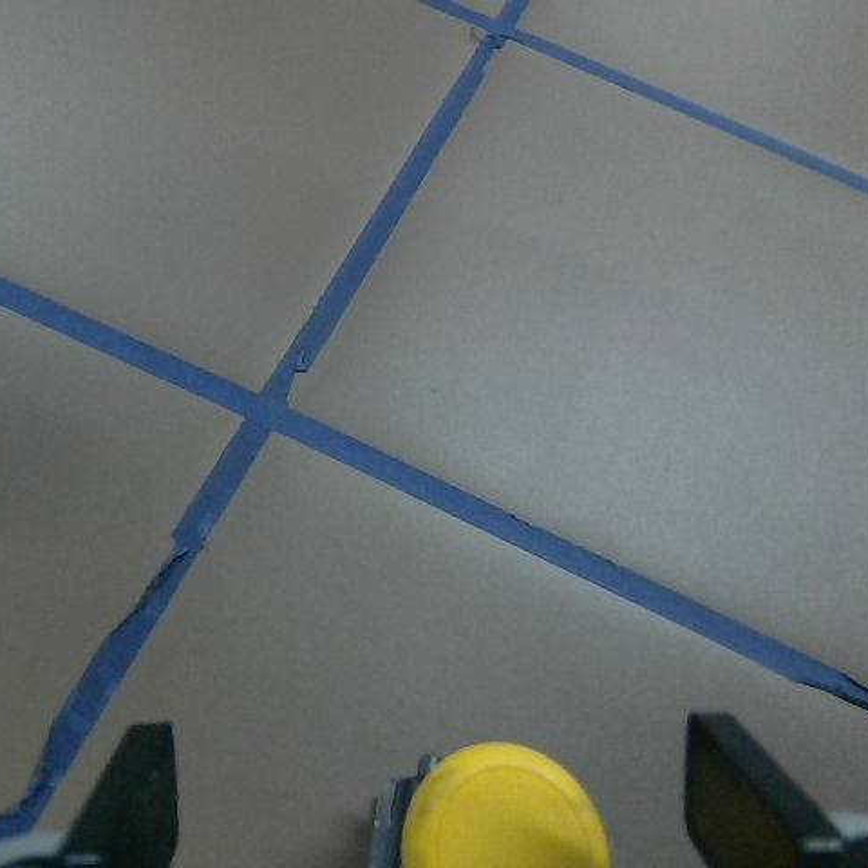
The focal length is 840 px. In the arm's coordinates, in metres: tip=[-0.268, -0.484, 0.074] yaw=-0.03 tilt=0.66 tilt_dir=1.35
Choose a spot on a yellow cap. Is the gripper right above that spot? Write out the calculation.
Yellow cap: pixel (507, 818)
Spot straight below the gripper: (370, 802)
Error right in the picture ≈ 0.012 m
Error up in the picture ≈ -0.014 m
Picture right, in the arm's axes = (cos(yaw), sin(yaw)) = (cos(-0.03), sin(-0.03)) = (1.000, -0.030)
Picture up, in the arm's axes = (-sin(yaw), cos(yaw)) = (0.030, 1.000)
Move = error right · picture right + error up · picture up = 0.012 · (1.000, -0.030) + (-0.014) · (0.030, 1.000) = (0.012, -0.014) m
Target = tip + move = (-0.268, -0.484) + (0.012, -0.014) = (-0.256, -0.498) m
Length of the move = √(0.012² + (-0.014)²) = 0.018 m
Lined up (within 0.02 m)? 0.018 < 0.02, so yes
